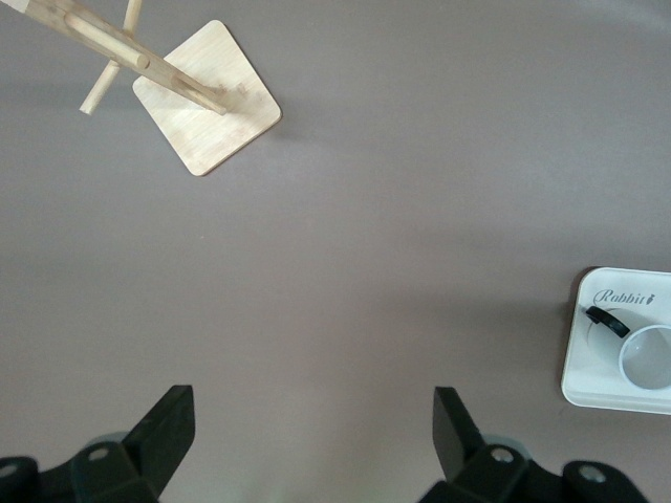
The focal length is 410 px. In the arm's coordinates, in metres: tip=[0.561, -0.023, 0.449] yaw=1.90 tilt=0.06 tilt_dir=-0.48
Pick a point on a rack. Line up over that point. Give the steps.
Rack: pixel (206, 100)
Going straight down, the gripper lands at: (346, 257)
Offset right in the image ≈ -0.163 m
Offset up in the image ≈ 0.209 m
Image right, in the arm's axes = (cos(yaw), sin(yaw)) = (cos(1.90), sin(1.90)) = (-0.323, 0.946)
Image up, in the arm's axes = (-sin(yaw), cos(yaw)) = (-0.946, -0.323)
Move = offset right × image right + offset up × image up = -0.163 × (-0.323, 0.946) + 0.209 × (-0.946, -0.323) = (-0.145, -0.222) m
Goal = tip + move = (0.561, -0.023) + (-0.145, -0.222) = (0.416, -0.245) m
Distance to move = √((-0.145)² + (-0.222)²) = 0.265 m
Lined up before the move (within 0.02 m)? 0.265 ≥ 0.02, so no
